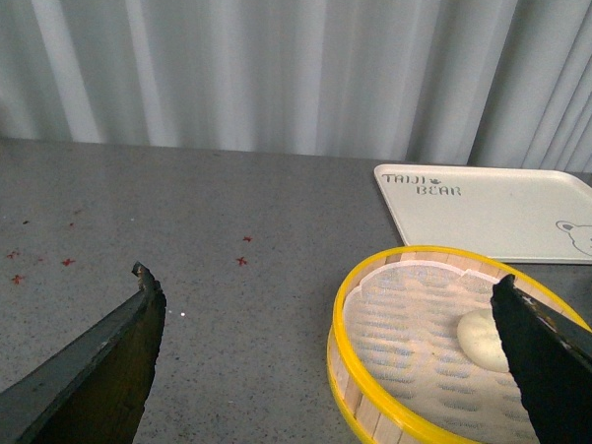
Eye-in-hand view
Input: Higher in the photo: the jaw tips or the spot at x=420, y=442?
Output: the jaw tips
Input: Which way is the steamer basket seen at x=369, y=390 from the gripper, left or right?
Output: right
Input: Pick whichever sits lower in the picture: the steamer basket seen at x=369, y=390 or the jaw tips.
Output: the steamer basket seen at x=369, y=390
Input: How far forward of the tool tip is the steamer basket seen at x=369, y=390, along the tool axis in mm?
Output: 99
